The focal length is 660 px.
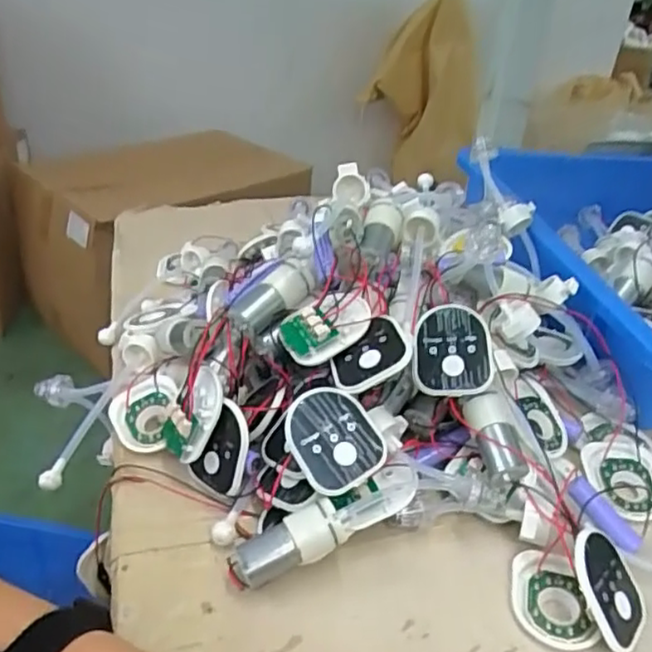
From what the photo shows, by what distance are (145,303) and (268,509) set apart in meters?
0.272

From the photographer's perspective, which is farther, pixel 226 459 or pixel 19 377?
pixel 19 377

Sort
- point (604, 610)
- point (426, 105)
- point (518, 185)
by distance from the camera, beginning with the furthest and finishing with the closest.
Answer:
point (426, 105), point (518, 185), point (604, 610)

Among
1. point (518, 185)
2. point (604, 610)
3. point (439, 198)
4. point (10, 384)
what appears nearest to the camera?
point (604, 610)

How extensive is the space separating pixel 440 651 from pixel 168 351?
11.09 inches

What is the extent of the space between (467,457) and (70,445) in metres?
0.266

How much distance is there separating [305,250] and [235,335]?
86 mm

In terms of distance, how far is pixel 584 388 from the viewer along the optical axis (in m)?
0.503

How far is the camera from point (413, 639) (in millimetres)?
338

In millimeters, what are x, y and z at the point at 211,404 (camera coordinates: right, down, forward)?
(-70, 48, 401)

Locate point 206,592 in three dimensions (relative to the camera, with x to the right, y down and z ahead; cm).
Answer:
(-6.4, 14.3, 35.2)

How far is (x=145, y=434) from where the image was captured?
442 millimetres

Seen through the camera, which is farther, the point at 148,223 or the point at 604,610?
the point at 148,223

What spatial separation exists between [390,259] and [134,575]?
0.266 m

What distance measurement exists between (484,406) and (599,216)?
0.475 metres

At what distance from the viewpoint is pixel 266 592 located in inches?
14.11

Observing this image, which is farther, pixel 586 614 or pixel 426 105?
pixel 426 105

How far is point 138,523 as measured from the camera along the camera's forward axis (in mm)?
393

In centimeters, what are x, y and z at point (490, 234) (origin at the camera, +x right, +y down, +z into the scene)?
(10.1, -5.6, 40.2)

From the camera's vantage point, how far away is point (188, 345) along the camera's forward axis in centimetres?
44.8

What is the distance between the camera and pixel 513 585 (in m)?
0.366

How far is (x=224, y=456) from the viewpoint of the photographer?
1.325 ft

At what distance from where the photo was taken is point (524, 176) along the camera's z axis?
2.447 feet
